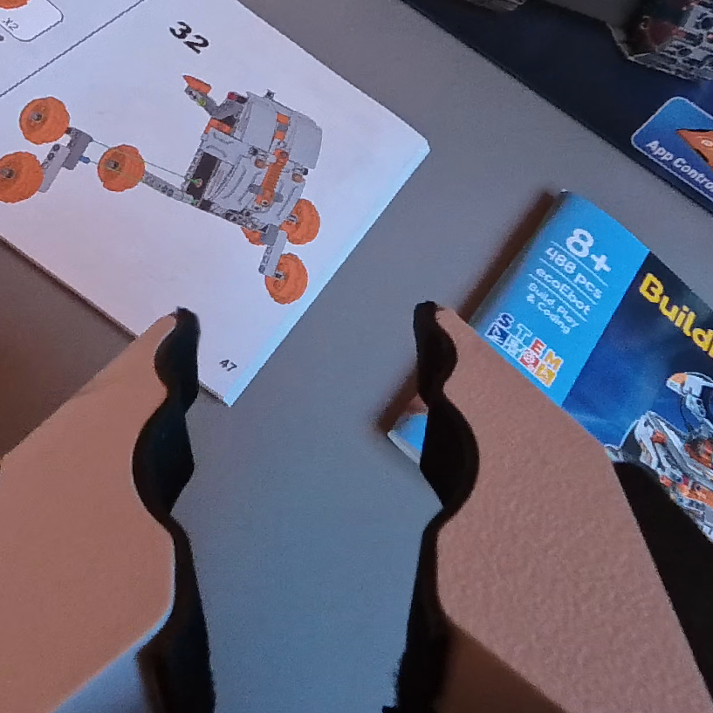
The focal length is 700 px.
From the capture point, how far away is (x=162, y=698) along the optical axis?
0.070m

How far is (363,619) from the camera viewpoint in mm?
168

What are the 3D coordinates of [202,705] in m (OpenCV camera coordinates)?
(-0.033, 0.074, 0.144)

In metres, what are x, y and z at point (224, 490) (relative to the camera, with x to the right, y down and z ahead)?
(-0.033, 0.033, 0.169)

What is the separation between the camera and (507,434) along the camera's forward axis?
0.327 ft

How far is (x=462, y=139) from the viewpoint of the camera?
10.11 inches

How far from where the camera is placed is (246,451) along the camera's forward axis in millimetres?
176

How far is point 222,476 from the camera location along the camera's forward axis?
170 mm

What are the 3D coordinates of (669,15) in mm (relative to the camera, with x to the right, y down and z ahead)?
(101, -112, 242)

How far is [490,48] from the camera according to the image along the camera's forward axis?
0.277 m

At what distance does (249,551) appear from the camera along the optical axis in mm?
165

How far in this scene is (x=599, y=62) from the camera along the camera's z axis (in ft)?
0.861
